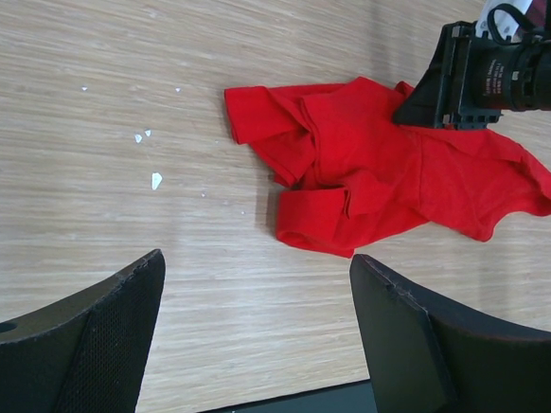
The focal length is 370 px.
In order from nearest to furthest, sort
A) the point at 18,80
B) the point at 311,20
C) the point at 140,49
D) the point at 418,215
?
the point at 18,80 → the point at 140,49 → the point at 311,20 → the point at 418,215

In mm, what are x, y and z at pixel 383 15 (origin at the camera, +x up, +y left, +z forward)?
(242, -138, 476)

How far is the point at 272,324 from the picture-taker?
39.2 centimetres

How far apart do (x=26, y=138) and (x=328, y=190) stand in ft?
0.862

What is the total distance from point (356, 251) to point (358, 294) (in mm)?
314

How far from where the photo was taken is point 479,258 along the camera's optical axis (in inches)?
21.44

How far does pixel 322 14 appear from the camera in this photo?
434mm

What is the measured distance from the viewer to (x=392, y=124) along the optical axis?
44.6cm

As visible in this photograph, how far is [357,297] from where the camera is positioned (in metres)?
0.140

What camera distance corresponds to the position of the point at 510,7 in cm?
34.5

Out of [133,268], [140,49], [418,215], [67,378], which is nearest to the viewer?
[67,378]

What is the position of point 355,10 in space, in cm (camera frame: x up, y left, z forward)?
(23.8, -9.7, 45.6)

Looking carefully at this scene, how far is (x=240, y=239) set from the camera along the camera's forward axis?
379mm

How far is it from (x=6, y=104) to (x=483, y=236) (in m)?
0.580

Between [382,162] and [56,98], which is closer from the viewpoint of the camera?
[56,98]

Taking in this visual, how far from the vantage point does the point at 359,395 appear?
0.437m

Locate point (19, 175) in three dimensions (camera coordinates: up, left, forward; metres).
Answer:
(0.025, 0.208, 0.295)

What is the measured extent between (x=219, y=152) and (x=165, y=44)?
0.113 metres

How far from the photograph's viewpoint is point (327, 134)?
382 millimetres

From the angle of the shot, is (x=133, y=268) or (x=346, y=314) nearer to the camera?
(x=133, y=268)

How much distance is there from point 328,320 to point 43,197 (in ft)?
1.026

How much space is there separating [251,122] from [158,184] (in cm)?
10.8

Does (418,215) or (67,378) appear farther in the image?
(418,215)
